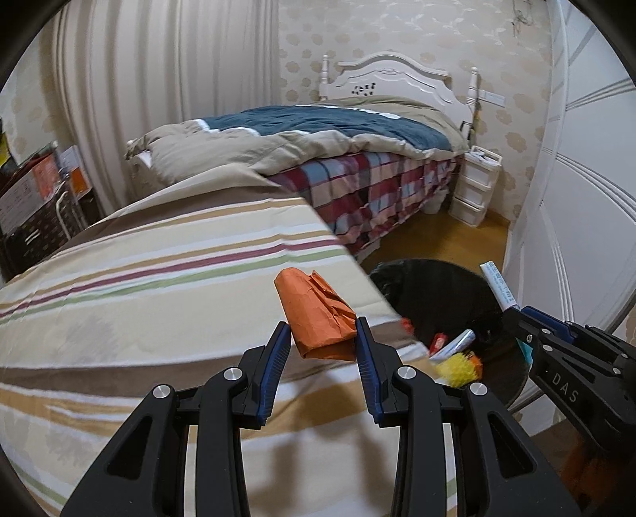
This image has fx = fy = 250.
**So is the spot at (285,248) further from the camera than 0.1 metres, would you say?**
yes

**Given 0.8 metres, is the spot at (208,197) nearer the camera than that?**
yes

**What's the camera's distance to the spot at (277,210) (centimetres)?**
33.1 centimetres or so.

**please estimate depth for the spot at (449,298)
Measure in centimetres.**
It's roughly 37.4 centimetres from the lens.

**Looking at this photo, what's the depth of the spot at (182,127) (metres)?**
Approximately 0.862 metres.

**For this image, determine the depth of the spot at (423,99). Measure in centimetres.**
About 156.0 centimetres.

